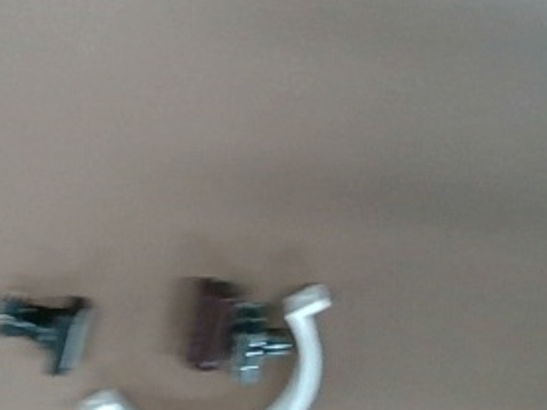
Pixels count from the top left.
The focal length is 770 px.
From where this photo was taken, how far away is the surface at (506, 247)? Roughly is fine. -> 23 inches
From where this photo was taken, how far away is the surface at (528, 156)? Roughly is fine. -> 22 inches
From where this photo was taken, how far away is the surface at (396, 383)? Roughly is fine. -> 24 inches
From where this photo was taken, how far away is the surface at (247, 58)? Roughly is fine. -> 20 inches
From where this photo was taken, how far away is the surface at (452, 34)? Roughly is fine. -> 20 inches
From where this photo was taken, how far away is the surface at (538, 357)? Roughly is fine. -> 24 inches
